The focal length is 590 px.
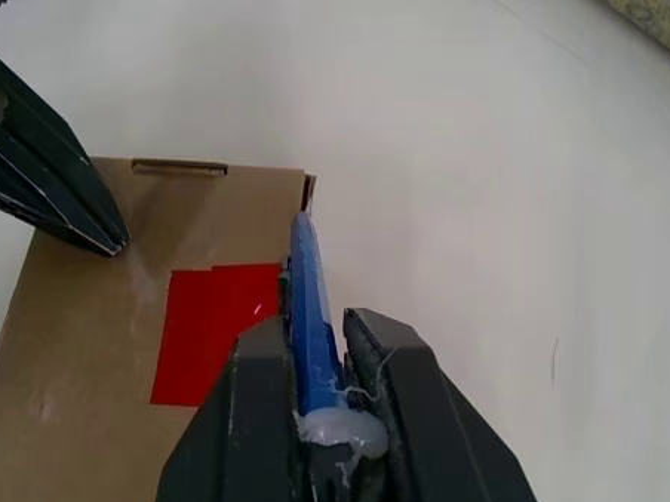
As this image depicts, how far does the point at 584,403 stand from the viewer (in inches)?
9.29

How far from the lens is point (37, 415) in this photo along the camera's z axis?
0.522 ft

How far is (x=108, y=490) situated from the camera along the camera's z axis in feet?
0.50

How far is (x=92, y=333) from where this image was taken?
172 mm

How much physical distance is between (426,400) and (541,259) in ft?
0.70

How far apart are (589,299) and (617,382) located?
0.04 m

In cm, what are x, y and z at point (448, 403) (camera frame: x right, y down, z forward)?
(1.3, 1.8, 6.9)

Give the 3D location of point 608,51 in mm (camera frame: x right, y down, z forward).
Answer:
(146, -107, 330)

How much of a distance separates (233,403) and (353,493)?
0.67 inches

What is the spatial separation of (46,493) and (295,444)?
0.398 feet

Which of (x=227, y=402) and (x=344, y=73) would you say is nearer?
(x=227, y=402)

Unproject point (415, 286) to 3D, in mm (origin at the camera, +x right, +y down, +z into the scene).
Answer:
(34, 16, 256)

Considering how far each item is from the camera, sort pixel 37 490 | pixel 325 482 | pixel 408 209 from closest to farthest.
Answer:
pixel 325 482
pixel 37 490
pixel 408 209

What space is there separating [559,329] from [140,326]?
171 mm

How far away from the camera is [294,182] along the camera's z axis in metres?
0.20

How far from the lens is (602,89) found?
1.039ft

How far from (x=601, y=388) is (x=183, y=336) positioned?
0.554ft

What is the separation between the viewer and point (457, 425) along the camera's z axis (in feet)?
0.22

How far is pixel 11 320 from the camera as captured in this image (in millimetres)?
172

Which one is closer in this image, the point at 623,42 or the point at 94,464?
the point at 94,464

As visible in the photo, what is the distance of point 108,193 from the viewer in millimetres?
183

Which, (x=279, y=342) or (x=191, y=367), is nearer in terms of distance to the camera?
(x=279, y=342)

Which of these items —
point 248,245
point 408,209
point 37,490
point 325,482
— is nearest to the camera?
point 325,482
